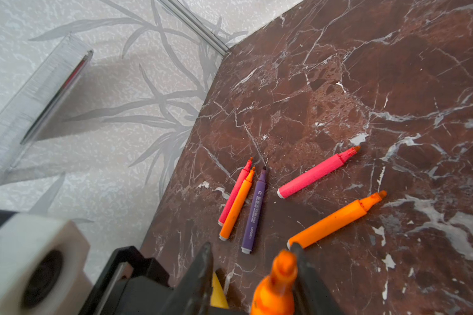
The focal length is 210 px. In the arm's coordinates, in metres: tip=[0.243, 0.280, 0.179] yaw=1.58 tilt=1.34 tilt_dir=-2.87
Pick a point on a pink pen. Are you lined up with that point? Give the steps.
Pink pen: pixel (331, 164)
Where the gripper would land, going straight down: (388, 293)
Gap right in the picture ≈ -0.009 m
Gap up in the picture ≈ 0.122 m
Picture right, in the arm's axes = (cos(yaw), sin(yaw)) = (cos(1.58), sin(1.58)) = (-0.009, 1.000)
Picture up, in the arm's axes = (-sin(yaw), cos(yaw)) = (-1.000, -0.009)
Move = gap right * picture right + gap up * picture up = -0.009 * (-0.009, 1.000) + 0.122 * (-1.000, -0.009) = (-0.122, -0.010) m
New position = tip + move = (0.243, 0.280) + (-0.122, -0.010) = (0.121, 0.270) m
Distance to move = sqrt((-0.122)^2 + (-0.010)^2) = 0.122 m
Lined up (within 0.02 m)? 0.122 >= 0.02, so no
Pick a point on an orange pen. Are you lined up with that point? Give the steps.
Orange pen: pixel (227, 227)
Where the gripper would land, going straight down: (388, 293)
Gap right in the picture ≈ -0.203 m
Gap up in the picture ≈ 0.102 m
Picture right, in the arm's axes = (cos(yaw), sin(yaw)) = (cos(1.58), sin(1.58)) = (-0.009, 1.000)
Picture up, in the arm's axes = (-sin(yaw), cos(yaw)) = (-1.000, -0.009)
Move = gap right * picture right + gap up * picture up = -0.203 * (-0.009, 1.000) + 0.102 * (-1.000, -0.009) = (-0.100, -0.204) m
New position = tip + move = (0.243, 0.280) + (-0.100, -0.204) = (0.143, 0.076) m
Distance to move = sqrt((-0.100)^2 + (-0.204)^2) = 0.227 m
Lined up (within 0.02 m)? 0.227 >= 0.02, so no
